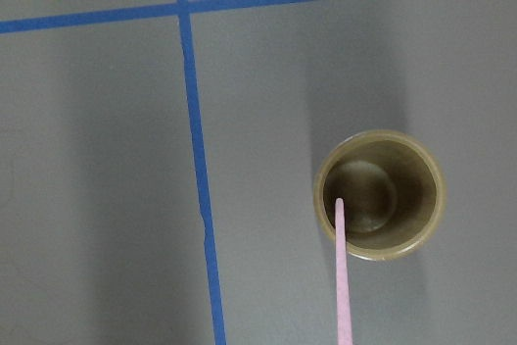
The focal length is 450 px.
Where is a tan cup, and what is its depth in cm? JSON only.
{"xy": [388, 180], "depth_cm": 37.6}
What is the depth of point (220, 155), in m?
0.399
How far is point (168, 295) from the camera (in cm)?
40.9
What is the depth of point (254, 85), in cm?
39.4
